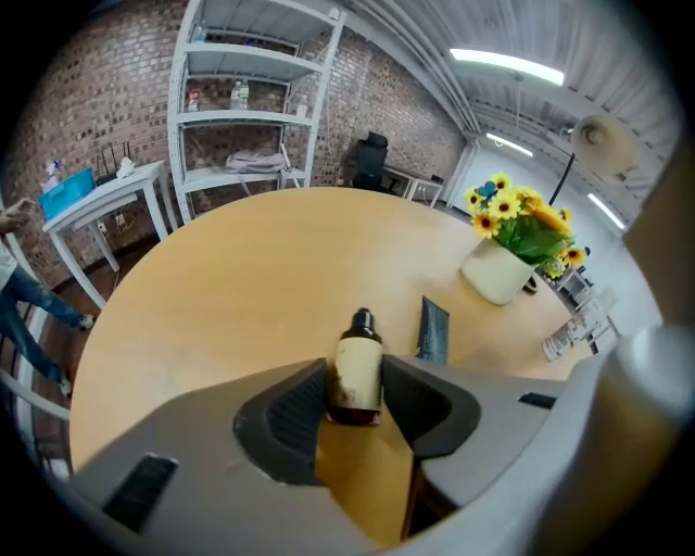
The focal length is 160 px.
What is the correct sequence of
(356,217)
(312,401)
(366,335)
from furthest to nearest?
(356,217) > (366,335) > (312,401)

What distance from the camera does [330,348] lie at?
121 millimetres

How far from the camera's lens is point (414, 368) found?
78mm

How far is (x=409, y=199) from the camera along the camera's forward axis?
7.427ft

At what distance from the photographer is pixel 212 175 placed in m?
0.86

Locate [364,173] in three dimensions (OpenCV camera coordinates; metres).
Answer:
(0.156, -1.176, 1.758)

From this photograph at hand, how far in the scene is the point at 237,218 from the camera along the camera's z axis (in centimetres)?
23.1

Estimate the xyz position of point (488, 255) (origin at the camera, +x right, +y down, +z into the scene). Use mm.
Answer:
(204, -25, 201)

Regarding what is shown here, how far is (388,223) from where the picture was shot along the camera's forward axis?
33.4 centimetres

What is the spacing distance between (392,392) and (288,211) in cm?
30.5

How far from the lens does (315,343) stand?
12.1 cm

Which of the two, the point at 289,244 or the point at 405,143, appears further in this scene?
the point at 405,143

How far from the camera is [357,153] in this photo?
180.1 centimetres

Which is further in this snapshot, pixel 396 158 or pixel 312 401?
pixel 396 158

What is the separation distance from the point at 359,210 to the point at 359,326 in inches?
12.08

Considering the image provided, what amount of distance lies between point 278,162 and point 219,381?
53.06 inches

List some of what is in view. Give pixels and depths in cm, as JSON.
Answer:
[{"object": "small brown bottle", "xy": [355, 375], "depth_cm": 9.0}]

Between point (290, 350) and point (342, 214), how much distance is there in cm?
27.0
